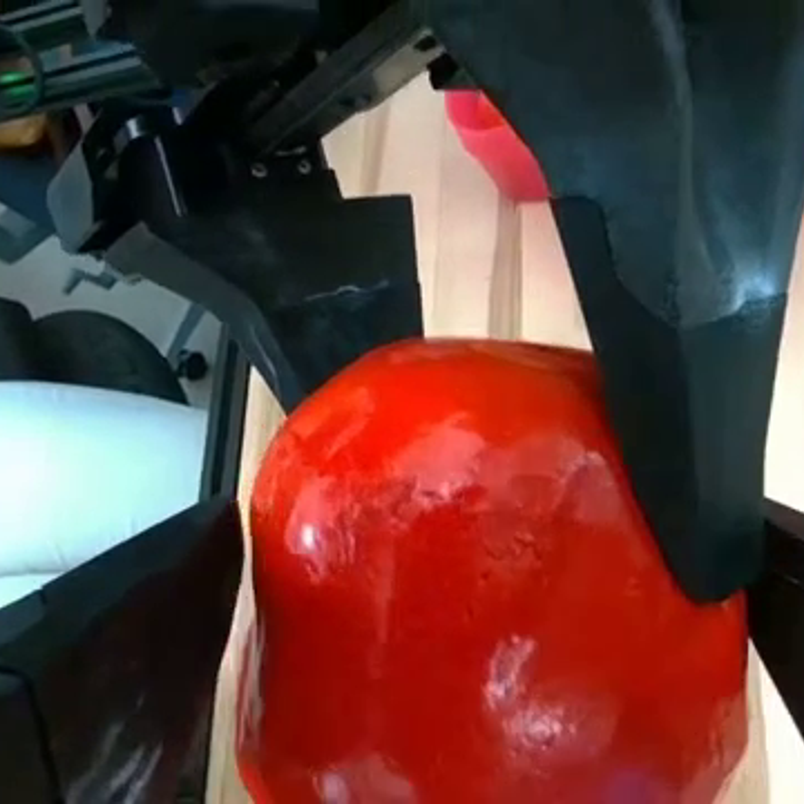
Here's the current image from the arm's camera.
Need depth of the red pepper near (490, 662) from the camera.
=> 3.4 in
